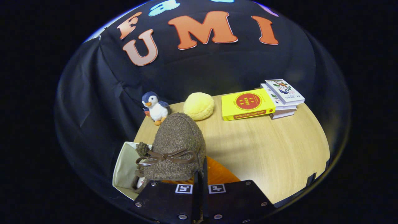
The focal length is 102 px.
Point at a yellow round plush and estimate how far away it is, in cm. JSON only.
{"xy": [199, 105], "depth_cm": 48.4}
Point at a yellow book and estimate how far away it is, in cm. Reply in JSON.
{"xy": [247, 104], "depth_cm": 46.3}
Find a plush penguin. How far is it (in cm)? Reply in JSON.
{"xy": [155, 107], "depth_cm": 55.8}
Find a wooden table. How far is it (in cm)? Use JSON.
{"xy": [274, 149], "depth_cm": 31.4}
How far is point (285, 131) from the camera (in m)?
0.343
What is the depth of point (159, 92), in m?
0.804
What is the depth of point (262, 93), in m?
0.472
